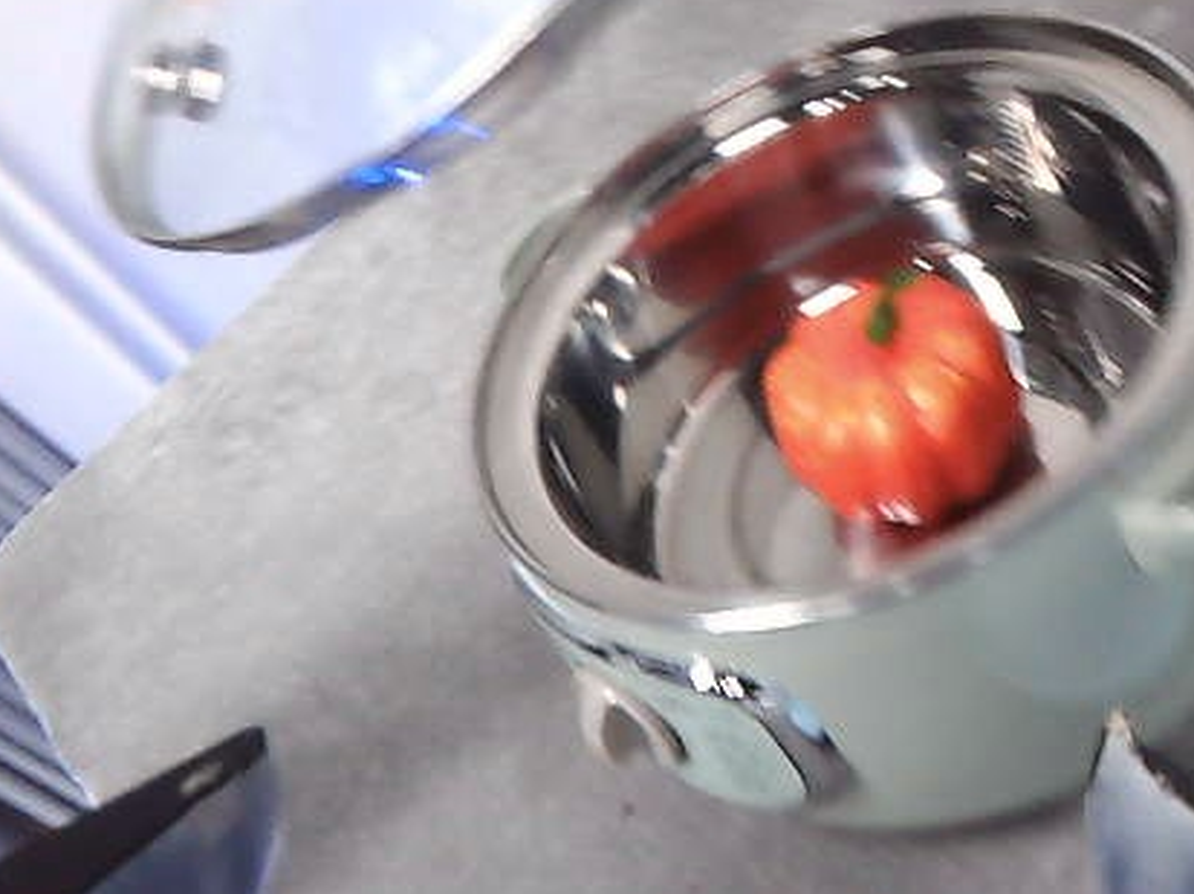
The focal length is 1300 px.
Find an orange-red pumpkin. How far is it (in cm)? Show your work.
Position in the image: (891, 403)
Edges: (787, 460), (1002, 352)
Span in pixels = √((1002 − 787)² + (460 − 352)²) = 241 px
Physical span ≈ 7.2 cm
Distance = focal length × physical span ÷ span in pixels = 1300 × 7.2 ÷ 241 = 38.8 cm
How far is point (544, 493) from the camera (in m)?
0.400
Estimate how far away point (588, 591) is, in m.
0.353
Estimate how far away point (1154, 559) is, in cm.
31.4
